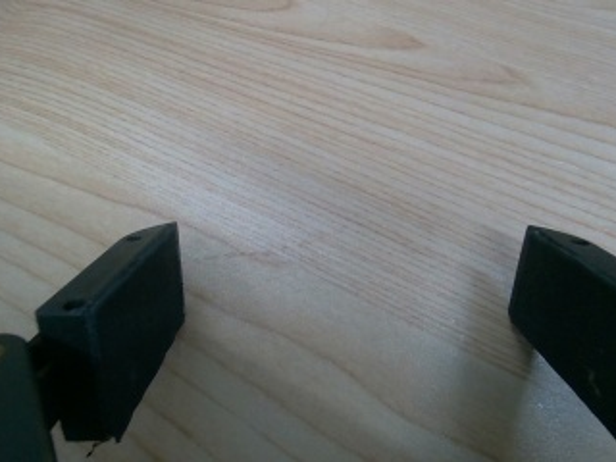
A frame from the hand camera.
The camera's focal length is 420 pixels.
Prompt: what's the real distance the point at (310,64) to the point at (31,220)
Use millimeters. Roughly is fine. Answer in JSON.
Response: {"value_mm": 97}

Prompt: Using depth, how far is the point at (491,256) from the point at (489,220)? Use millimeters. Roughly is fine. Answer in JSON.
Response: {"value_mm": 11}

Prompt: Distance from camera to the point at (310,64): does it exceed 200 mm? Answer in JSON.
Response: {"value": false}

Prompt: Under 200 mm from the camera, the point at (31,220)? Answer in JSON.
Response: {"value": true}

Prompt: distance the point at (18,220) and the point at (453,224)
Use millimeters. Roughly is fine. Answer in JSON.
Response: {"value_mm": 118}

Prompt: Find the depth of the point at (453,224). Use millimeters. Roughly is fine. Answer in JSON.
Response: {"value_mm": 112}

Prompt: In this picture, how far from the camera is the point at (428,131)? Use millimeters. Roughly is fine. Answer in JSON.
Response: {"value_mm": 127}

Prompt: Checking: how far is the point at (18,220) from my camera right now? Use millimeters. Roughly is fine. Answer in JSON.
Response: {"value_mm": 113}

